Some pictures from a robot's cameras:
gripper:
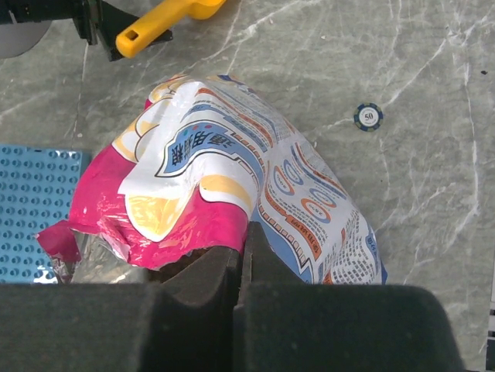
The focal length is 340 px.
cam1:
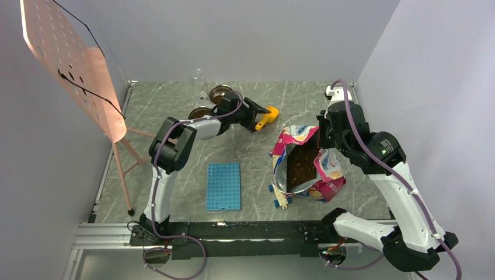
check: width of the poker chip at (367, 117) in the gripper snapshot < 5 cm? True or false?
True.

